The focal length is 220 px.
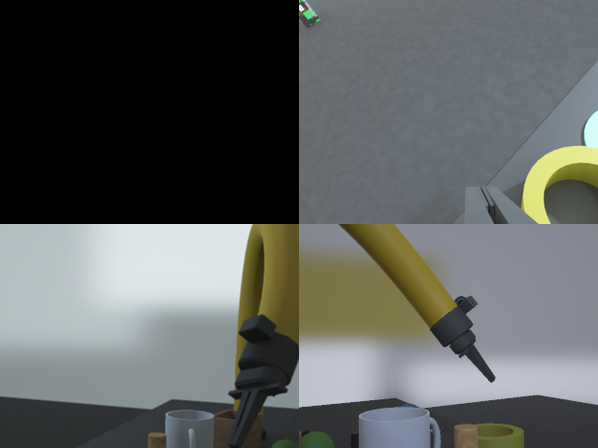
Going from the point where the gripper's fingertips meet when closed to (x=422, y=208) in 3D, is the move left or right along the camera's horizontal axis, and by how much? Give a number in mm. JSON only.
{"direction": "left", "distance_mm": 143}

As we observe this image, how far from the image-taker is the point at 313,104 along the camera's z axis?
1.68 meters

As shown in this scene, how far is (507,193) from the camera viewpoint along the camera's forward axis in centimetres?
24.7

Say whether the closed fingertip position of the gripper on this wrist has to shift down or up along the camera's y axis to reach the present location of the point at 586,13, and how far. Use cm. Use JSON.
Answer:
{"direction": "up", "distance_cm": 74.9}

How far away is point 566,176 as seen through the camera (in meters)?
0.23

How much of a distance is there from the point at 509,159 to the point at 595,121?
0.370ft

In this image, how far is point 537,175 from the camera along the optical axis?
0.20m

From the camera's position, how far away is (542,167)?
0.21 m

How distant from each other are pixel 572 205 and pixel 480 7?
1977 millimetres

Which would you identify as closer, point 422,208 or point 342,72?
point 422,208

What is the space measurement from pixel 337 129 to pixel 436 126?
0.70 m

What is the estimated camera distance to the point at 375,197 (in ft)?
3.73

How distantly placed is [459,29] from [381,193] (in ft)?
4.46

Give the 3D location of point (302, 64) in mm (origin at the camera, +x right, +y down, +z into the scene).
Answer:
(-1363, -437, 2046)

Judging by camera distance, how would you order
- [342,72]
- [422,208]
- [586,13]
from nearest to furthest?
[422,208]
[586,13]
[342,72]

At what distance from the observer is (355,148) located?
1.35m

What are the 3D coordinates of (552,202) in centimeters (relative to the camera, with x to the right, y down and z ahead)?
(11.0, 9.5, 23.2)

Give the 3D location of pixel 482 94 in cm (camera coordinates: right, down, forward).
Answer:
(20.7, -10.9, 136.4)

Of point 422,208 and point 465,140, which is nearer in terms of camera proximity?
point 422,208

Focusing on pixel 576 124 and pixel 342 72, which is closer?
pixel 576 124

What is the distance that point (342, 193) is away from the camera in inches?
47.03

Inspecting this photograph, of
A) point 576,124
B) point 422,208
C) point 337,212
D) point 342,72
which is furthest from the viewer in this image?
point 342,72

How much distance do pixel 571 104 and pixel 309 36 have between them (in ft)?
9.05

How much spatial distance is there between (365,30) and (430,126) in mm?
1404

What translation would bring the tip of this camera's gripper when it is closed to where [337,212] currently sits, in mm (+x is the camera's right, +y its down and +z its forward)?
(-593, 473, 1004)

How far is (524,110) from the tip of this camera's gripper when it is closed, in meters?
1.17

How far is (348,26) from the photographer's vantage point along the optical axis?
2267 mm
